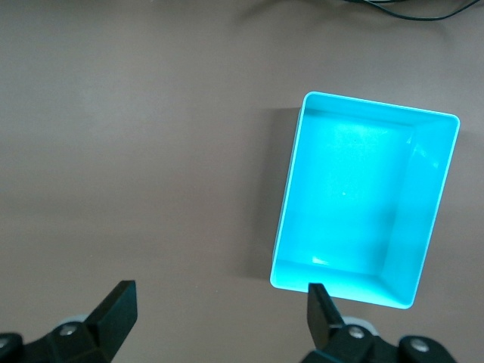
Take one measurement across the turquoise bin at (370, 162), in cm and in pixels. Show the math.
True size ≈ 32.1 cm
Edge pixels: (346, 297), (382, 103)
Size in the image = sqrt((382 - 346)^2 + (297 - 103)^2) = 197 px
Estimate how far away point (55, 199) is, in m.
0.584
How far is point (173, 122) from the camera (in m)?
0.556
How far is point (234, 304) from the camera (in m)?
0.600
